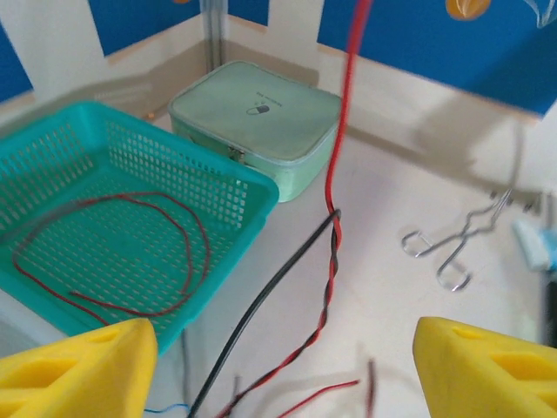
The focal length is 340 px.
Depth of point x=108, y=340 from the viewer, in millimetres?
79 mm
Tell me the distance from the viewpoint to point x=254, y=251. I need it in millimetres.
485 mm
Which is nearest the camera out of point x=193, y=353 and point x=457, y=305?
point x=193, y=353
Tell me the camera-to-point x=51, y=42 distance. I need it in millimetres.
473 mm
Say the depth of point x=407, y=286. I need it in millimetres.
470 mm
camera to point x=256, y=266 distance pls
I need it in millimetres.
470 mm
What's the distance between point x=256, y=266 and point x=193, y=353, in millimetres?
135 mm
